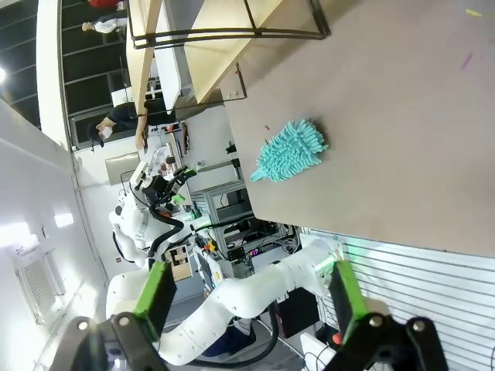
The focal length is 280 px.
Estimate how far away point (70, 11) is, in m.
3.328
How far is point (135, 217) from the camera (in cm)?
81.6
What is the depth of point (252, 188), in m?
1.012
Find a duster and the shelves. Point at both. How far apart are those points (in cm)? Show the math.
Duster: pixel (290, 151), depth ~ 64.5 cm
Shelves: pixel (209, 46), depth ~ 59.7 cm
Offset across the image ~ 31.2 cm
Depth offset = 64.5 - 59.7 = 4.8 cm
Straight-line distance = sqrt(offset across the image**2 + depth offset**2) = sqrt(31.2**2 + 4.8**2) = 31.6 cm
